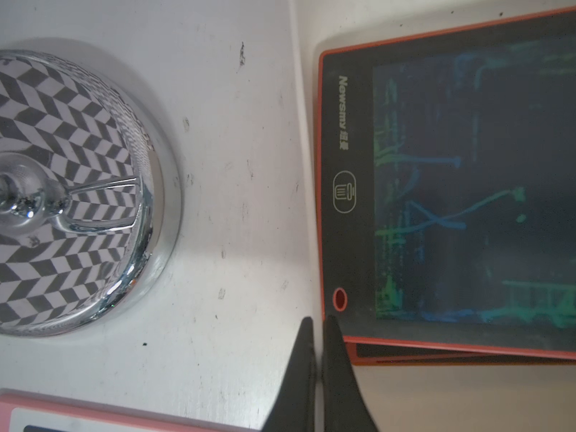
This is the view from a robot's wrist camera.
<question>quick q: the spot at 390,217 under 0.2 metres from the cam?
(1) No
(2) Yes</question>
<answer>(2)</answer>
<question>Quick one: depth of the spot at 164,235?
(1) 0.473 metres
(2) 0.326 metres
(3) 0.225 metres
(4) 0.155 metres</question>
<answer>(4)</answer>
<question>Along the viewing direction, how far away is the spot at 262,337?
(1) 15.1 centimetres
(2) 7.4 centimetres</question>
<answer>(1)</answer>
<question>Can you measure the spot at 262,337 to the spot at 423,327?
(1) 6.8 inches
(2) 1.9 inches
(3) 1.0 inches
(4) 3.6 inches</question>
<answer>(4)</answer>
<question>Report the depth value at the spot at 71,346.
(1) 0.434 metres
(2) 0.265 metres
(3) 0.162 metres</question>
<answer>(3)</answer>
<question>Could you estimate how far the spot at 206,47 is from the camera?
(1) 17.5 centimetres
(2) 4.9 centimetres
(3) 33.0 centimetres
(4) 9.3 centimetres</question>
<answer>(1)</answer>
